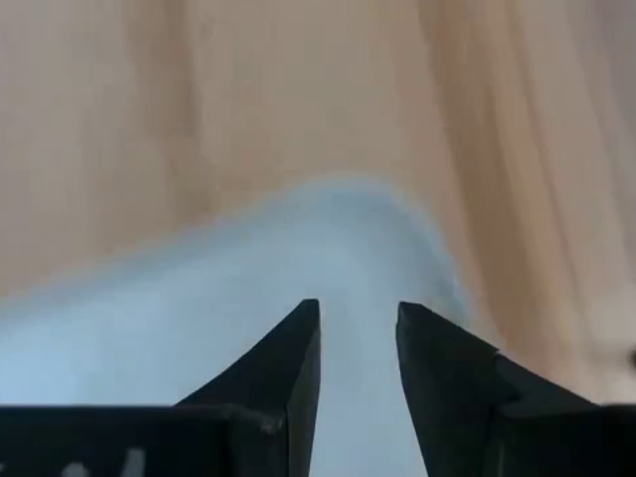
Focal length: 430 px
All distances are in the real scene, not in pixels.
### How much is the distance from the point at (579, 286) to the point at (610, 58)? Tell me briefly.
roughly 5.1 in

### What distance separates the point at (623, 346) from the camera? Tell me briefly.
The point at (623, 346) sits about 8.4 in away.

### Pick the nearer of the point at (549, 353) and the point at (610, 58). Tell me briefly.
The point at (549, 353) is in front.

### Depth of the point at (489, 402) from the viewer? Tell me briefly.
Depth: 2.4 in.

